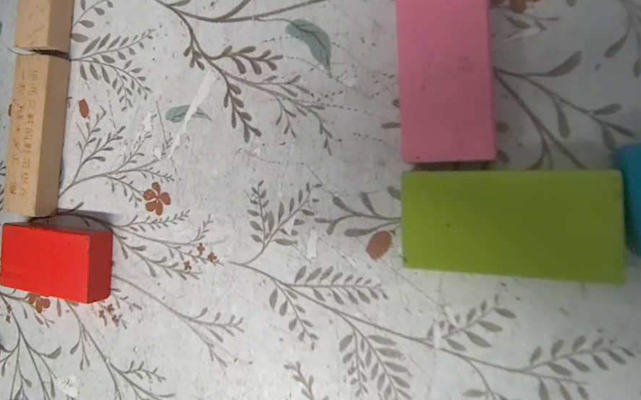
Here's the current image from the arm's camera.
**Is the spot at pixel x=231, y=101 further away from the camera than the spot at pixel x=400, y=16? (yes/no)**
yes

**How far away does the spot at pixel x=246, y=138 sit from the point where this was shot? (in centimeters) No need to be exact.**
~20 centimetres

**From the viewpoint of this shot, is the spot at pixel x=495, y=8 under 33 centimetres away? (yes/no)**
yes

